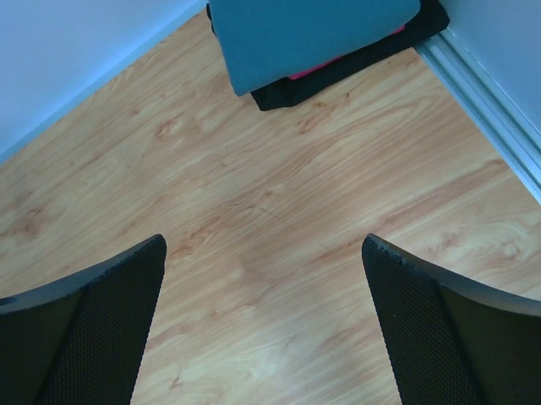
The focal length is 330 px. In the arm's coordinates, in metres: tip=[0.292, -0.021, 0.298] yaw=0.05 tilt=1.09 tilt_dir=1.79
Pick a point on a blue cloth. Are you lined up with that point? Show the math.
Blue cloth: at (273, 40)
Where the gripper would land if lowered straight down: (336, 259)
Offset right in the picture ≈ -0.051 m
Offset up in the picture ≈ 0.258 m
Picture right, in the arm's axes = (cos(yaw), sin(yaw)) = (cos(0.05), sin(0.05)) = (0.999, 0.050)
Picture up, in the arm's axes = (-sin(yaw), cos(yaw)) = (-0.050, 0.999)
Move = offset right × picture right + offset up × picture up = -0.051 × (0.999, 0.050) + 0.258 × (-0.050, 0.999) = (-0.064, 0.255) m
Goal = tip + move = (0.292, -0.021) + (-0.064, 0.255) = (0.228, 0.234) m
Distance to move = √((-0.064)² + 0.255²) = 0.263 m
Lined up (within 0.02 m)? 0.263 ≥ 0.02, so no
